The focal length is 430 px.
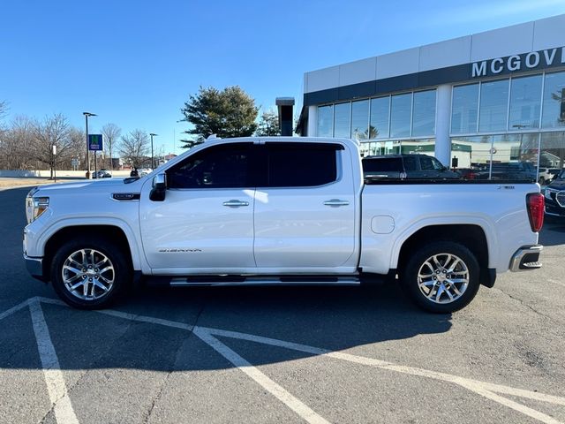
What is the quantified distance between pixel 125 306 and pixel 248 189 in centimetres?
204

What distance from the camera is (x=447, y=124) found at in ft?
61.0

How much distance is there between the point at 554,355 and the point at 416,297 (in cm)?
138

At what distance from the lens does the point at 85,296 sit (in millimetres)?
4859

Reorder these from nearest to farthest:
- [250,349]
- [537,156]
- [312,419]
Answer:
[312,419] < [250,349] < [537,156]

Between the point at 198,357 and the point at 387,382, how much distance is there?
1.63 meters

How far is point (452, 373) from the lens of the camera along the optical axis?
353 cm

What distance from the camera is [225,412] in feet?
9.72

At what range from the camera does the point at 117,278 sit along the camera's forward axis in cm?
480

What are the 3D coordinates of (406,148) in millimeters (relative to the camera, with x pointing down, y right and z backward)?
(-2966, 5828, -20016)

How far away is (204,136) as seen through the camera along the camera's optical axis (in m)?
38.7

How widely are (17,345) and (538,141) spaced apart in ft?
57.8

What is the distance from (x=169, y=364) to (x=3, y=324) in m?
2.15

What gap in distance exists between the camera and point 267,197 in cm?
468

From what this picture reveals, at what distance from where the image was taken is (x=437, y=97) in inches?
736

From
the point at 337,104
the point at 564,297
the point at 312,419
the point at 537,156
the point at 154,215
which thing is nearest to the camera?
the point at 312,419

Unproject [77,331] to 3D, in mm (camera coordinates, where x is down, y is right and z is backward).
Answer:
(1214, -2084, -4324)

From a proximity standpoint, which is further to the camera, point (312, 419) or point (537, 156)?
point (537, 156)

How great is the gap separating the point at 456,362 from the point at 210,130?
36.7 metres

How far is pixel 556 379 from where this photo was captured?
3434mm

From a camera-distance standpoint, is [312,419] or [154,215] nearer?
[312,419]

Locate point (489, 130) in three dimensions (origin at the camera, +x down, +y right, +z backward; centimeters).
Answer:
(-332, 843, -1734)

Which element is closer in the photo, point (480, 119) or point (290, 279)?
point (290, 279)
